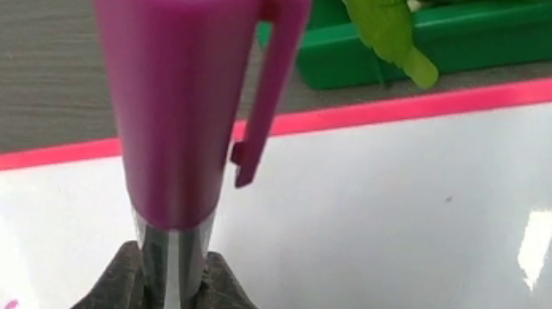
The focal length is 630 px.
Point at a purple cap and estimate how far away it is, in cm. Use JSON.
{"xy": [179, 46], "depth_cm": 4.7}
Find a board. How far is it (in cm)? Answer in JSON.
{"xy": [469, 222], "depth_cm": 15.6}
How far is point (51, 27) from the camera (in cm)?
54.8
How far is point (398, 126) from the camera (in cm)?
15.9
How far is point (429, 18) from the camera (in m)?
0.306
